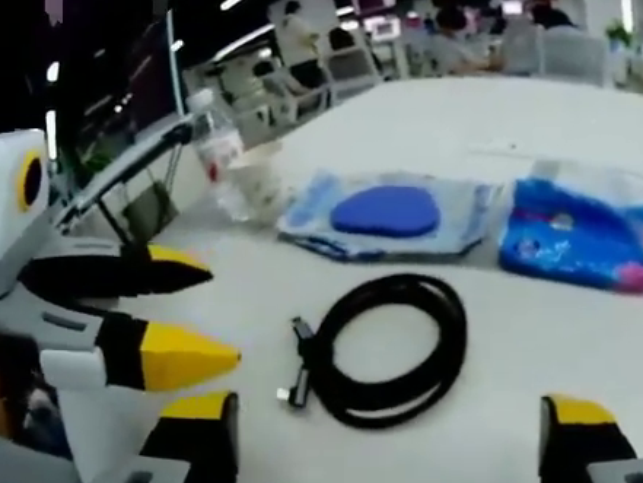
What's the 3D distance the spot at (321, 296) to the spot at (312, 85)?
2883 millimeters
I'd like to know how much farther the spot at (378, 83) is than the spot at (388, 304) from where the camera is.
2072 millimeters
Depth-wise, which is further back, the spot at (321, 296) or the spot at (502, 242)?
the spot at (321, 296)
